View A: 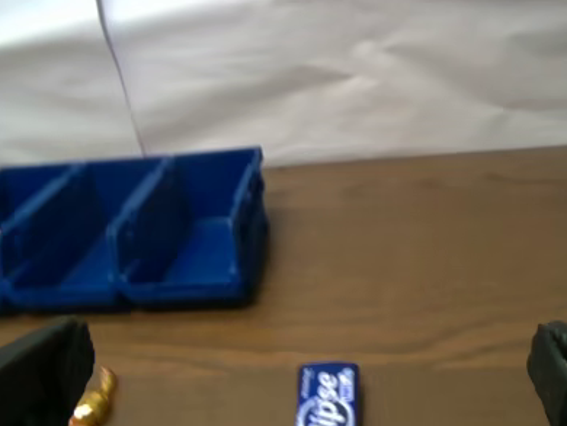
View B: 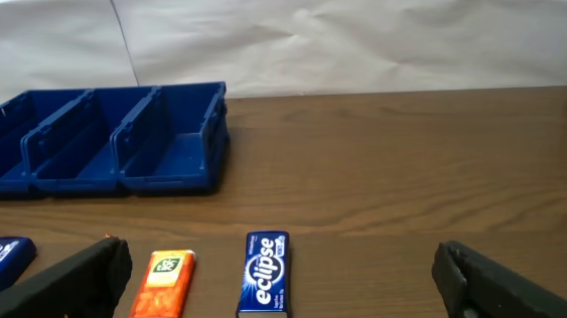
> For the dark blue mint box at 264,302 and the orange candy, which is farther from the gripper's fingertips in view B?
orange candy
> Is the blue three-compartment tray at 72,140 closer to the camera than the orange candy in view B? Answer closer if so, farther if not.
farther
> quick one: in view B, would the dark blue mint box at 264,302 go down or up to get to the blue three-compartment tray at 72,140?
up
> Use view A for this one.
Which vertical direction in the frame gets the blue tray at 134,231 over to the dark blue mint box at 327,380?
down
